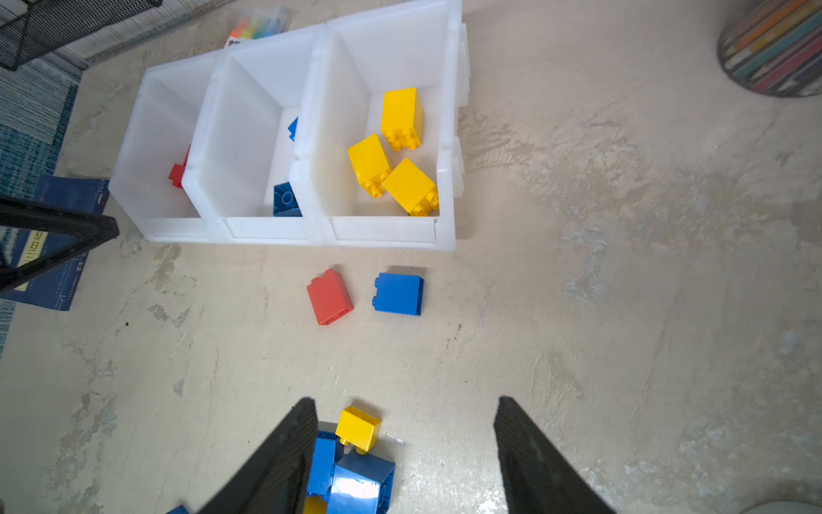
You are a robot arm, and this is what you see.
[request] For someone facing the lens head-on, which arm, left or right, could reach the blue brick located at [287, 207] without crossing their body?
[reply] right
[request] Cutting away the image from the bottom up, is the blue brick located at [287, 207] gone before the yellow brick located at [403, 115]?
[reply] yes
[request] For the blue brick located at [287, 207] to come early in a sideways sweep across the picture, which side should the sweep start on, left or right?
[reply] left
